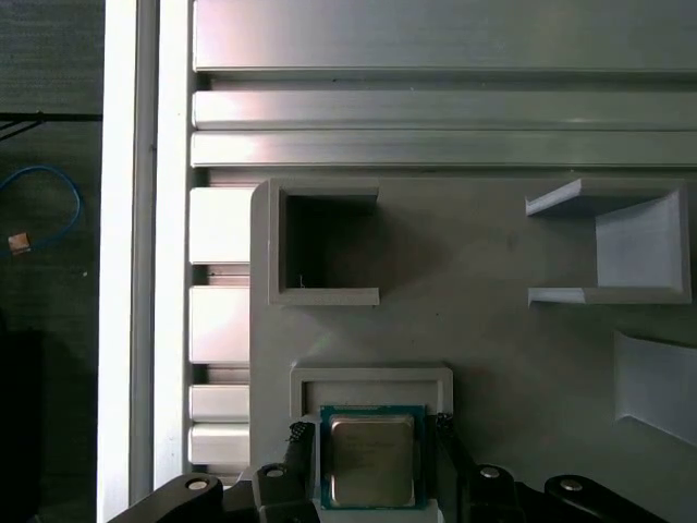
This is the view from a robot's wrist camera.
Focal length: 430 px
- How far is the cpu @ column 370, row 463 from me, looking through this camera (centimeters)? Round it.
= 15
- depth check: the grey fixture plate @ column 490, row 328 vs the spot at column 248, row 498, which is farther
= grey fixture plate @ column 490, row 328
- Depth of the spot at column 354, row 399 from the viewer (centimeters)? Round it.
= 16
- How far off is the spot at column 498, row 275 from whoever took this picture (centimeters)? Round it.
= 17
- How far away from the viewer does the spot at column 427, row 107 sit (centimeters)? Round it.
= 18
